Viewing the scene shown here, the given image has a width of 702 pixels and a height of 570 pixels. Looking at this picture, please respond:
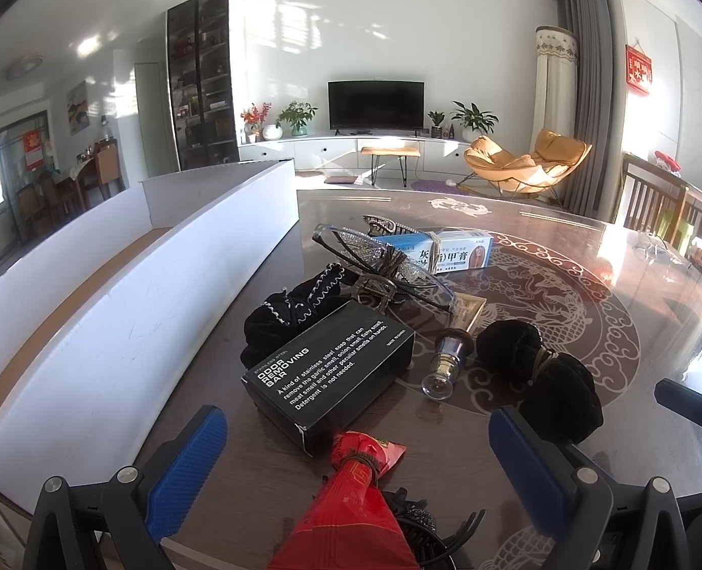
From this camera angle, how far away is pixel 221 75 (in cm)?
246.1

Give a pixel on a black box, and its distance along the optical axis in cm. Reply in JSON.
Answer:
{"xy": [328, 366], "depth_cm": 18.0}

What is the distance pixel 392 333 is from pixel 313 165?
2.91m

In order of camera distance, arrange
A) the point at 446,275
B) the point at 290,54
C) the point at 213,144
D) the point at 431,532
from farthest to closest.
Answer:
the point at 213,144, the point at 290,54, the point at 446,275, the point at 431,532

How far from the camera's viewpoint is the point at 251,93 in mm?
2695

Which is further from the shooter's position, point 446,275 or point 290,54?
point 290,54

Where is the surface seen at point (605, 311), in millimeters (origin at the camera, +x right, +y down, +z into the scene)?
(296, 21, 274)

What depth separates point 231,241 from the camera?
0.947ft

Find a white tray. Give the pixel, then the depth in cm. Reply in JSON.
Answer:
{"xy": [109, 351], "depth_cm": 14.0}

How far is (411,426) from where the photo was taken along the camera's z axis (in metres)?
0.18

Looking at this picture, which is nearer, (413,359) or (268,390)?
(268,390)

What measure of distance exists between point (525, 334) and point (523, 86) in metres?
3.15

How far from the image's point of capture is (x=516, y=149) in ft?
8.18

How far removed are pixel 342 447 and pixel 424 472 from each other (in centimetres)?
5.6

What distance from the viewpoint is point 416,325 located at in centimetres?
26.3

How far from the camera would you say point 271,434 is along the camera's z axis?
0.18 metres

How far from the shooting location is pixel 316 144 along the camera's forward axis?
8.968ft

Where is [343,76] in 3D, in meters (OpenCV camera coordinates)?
(-0.074, -2.005, 2.503)

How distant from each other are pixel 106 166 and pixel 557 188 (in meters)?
5.10

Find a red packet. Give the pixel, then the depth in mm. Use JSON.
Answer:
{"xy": [348, 519], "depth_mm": 74}
